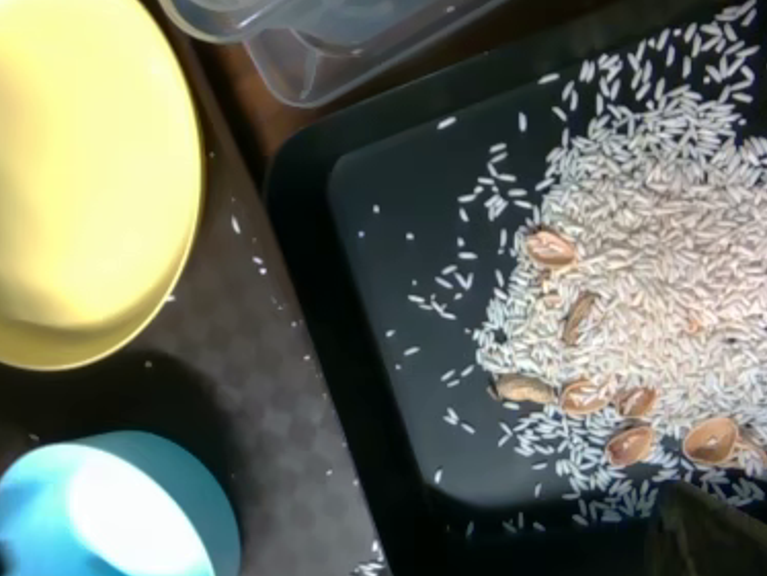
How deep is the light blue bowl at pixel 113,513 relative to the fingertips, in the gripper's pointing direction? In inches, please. Roughly 6.9 inches ahead of the tips.
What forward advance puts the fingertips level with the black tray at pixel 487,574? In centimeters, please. Roughly 12.0 centimeters ahead of the tips.
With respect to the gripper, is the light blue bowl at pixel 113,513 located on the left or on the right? Left, no doubt.
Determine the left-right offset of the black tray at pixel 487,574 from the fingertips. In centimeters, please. For the black tray at pixel 487,574: 6.9 centimeters to the right.
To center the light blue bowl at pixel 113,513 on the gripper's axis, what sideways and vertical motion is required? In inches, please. Aligning the claw with the light blue bowl at pixel 113,513 in gripper coordinates takes 3.8 inches to the left and 6.2 inches down.
